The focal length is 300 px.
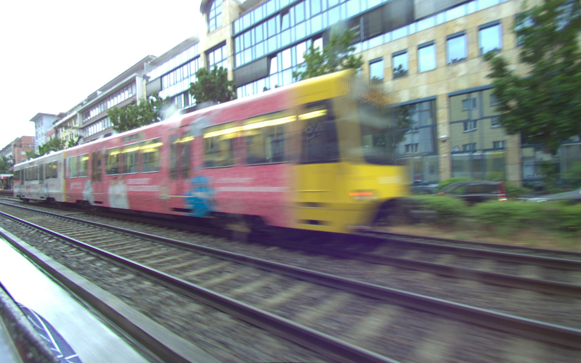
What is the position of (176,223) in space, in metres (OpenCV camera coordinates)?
(-3.71, 1.40, 10.20)

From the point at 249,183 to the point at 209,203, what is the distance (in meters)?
1.72

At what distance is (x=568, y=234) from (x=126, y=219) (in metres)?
14.2

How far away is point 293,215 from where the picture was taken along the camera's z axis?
6198 mm

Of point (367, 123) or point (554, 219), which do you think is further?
point (554, 219)

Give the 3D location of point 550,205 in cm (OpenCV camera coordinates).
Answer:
(551, 51, 628)

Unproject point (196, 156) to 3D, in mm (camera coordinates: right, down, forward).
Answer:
(-2475, -635, 8363)

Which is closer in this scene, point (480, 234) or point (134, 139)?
point (480, 234)

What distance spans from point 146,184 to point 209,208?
12.0ft

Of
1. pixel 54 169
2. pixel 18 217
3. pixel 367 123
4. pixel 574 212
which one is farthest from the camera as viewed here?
pixel 54 169

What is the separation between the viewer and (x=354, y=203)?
5.46m

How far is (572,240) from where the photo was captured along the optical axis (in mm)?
5773

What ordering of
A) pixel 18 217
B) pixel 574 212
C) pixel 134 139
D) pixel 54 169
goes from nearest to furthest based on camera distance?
1. pixel 574 212
2. pixel 134 139
3. pixel 18 217
4. pixel 54 169

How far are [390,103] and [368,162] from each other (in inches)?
39.2

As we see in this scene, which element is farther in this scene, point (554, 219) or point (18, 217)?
point (18, 217)

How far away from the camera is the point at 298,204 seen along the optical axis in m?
6.07

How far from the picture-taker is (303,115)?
28.0 feet

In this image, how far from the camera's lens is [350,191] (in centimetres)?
534

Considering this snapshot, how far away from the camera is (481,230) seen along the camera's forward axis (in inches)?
271

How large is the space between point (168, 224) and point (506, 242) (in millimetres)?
9648

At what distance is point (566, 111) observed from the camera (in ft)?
38.6

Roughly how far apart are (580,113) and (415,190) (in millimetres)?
11351

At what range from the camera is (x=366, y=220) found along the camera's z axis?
5206 millimetres
